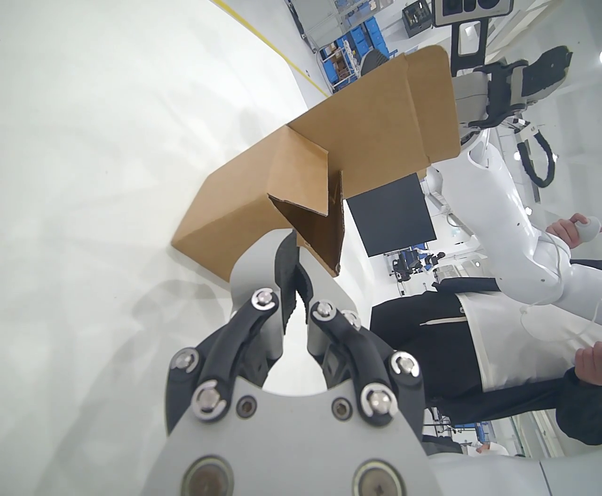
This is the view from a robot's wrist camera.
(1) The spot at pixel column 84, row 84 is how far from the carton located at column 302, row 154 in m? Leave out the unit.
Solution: 0.142
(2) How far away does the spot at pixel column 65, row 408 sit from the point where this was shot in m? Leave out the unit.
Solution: 0.081
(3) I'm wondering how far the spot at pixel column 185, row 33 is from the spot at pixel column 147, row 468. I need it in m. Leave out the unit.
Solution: 0.361
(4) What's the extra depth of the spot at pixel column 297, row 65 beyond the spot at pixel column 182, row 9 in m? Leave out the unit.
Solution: 3.174
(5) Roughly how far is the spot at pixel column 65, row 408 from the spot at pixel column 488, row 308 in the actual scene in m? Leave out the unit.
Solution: 0.882
